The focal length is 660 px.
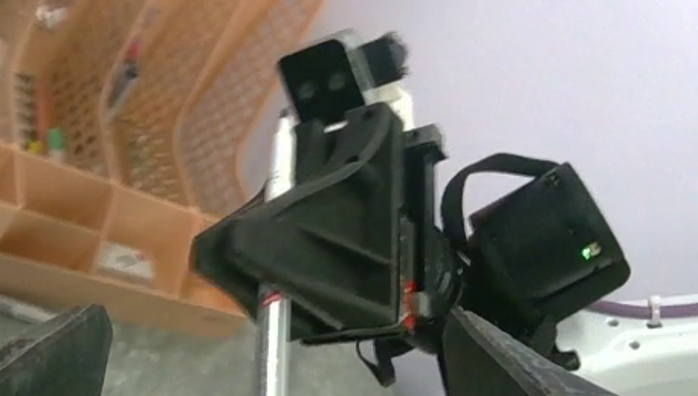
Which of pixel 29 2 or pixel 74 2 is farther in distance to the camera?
pixel 74 2

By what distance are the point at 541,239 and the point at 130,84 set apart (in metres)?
0.407

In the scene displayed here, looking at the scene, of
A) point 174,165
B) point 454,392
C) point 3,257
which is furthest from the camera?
point 174,165

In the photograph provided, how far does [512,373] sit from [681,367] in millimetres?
325

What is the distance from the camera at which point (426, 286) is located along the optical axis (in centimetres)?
27.2

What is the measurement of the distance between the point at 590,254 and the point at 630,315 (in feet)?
0.291

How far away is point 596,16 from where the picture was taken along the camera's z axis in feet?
2.258

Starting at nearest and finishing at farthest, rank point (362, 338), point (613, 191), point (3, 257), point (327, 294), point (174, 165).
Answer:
point (327, 294)
point (362, 338)
point (3, 257)
point (174, 165)
point (613, 191)

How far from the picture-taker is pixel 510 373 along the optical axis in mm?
102

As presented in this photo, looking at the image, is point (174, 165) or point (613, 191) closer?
point (174, 165)

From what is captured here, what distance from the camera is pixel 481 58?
72.9 centimetres

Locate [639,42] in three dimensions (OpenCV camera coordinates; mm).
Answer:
(285, -153, 682)

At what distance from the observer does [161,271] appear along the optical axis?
0.569 meters

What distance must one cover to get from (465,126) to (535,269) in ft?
1.414

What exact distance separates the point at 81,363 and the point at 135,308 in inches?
17.12

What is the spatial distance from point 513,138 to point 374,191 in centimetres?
49.4

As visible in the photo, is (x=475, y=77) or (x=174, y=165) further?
(x=475, y=77)

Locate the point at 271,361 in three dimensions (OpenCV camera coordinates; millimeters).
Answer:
(-26, 53, 211)

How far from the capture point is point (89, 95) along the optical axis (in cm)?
61.0

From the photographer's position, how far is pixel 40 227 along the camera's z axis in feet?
1.566

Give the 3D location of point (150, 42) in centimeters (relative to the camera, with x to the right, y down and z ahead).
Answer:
(-22.1, -17.2, 72.8)

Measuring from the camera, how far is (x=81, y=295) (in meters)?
0.503

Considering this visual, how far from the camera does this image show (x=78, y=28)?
0.674 m
